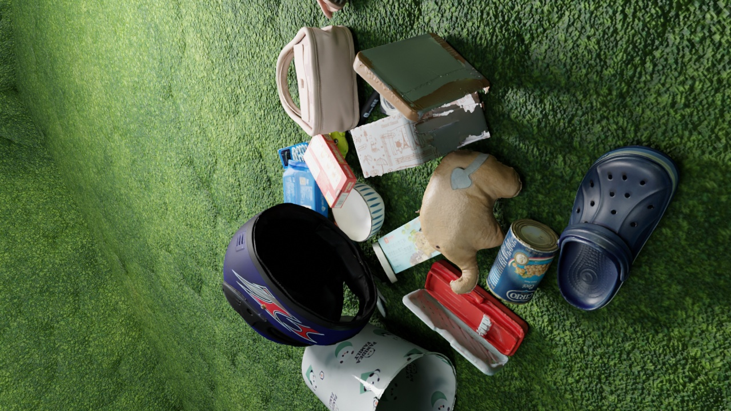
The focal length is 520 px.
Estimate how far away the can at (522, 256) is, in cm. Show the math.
Edge pixels: (541, 222), (502, 299)
Real span parallel to the image plane ≈ 12.9 cm
Span in pixels = √((541 - 502)² + (299 - 222)²) = 86 px
Distance = focal length × real span / span in pixels = 520 × 12.9 / 86 = 78.0 cm
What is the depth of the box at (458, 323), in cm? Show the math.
Edge pixels: (426, 277), (515, 352)
Real span parallel to the image plane ≈ 20.0 cm
Span in pixels = √((515 - 426)² + (352 - 277)²) = 116 px
Distance = focal length × real span / span in pixels = 520 × 20.0 / 116 = 89.7 cm
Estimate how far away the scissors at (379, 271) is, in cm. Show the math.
Edge pixels: (337, 217), (385, 310)
Real span parallel to the image plane ≈ 22.2 cm
Span in pixels = √((385 - 337)² + (310 - 217)²) = 105 px
Distance = focal length × real span / span in pixels = 520 × 22.2 / 105 = 109.9 cm
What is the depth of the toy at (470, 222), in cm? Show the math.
Edge pixels: (498, 160), (452, 290)
Real span parallel to the image plane ≈ 21.5 cm
Span in pixels = √((498 - 452)² + (290 - 160)²) = 138 px
Distance = focal length × real span / span in pixels = 520 × 21.5 / 138 = 81.0 cm
